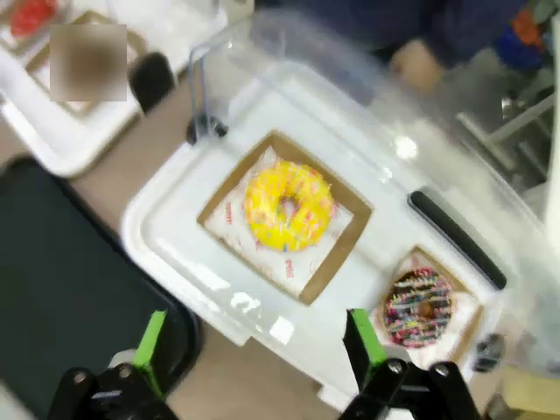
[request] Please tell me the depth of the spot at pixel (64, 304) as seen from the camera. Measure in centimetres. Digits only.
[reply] 29.3
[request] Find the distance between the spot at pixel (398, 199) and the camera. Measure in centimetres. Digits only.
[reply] 37.7
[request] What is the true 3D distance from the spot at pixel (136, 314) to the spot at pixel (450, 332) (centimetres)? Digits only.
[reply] 37.9
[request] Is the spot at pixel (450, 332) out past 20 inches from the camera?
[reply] no
